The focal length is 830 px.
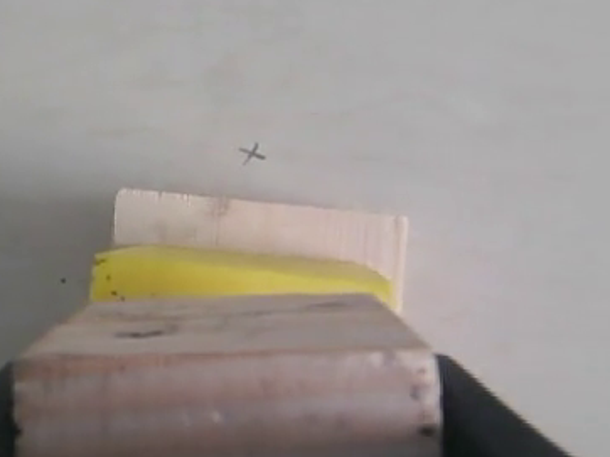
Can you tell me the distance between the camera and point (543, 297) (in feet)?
0.998

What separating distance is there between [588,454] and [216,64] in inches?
7.44

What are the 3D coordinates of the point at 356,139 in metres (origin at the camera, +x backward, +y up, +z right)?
(-0.305, 0.033, 0.019)

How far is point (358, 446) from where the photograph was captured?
95mm

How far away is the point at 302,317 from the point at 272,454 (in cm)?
3.1

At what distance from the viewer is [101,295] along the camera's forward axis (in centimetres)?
16.4

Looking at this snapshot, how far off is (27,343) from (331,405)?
23.6 cm

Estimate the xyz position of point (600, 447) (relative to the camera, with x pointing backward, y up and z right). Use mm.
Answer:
(-304, -75, 100)

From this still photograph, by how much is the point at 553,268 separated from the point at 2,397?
0.243 meters

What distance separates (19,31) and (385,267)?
0.573ft

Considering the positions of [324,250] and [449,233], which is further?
[449,233]

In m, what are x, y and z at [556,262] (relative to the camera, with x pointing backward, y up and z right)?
(-0.304, -0.011, 0.087)

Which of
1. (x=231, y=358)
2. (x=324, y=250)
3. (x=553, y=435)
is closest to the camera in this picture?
(x=231, y=358)

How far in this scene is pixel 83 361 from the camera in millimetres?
93

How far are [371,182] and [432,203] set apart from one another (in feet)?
0.074

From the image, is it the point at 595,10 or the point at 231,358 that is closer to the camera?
the point at 231,358

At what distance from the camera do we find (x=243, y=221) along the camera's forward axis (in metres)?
0.226

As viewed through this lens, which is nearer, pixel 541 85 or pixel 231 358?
pixel 231 358

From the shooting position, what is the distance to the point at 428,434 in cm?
9.6

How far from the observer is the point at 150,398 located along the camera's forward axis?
9.3 centimetres

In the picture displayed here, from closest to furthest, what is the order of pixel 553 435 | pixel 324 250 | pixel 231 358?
pixel 231 358 → pixel 324 250 → pixel 553 435

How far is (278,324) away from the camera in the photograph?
116 mm

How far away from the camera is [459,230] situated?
11.99 inches
